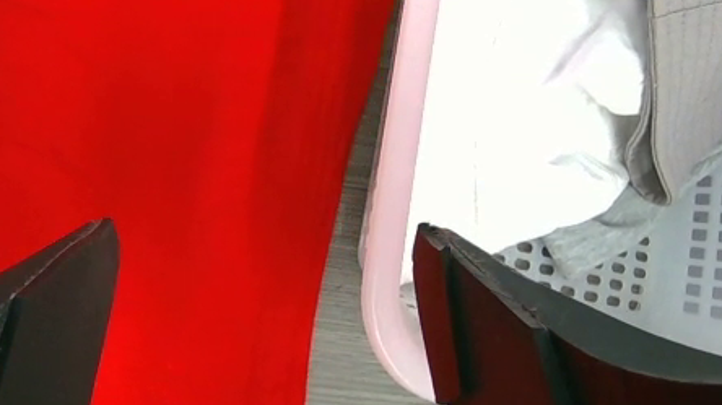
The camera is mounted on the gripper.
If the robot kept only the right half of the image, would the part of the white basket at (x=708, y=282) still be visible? yes
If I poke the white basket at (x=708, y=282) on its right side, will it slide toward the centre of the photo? yes
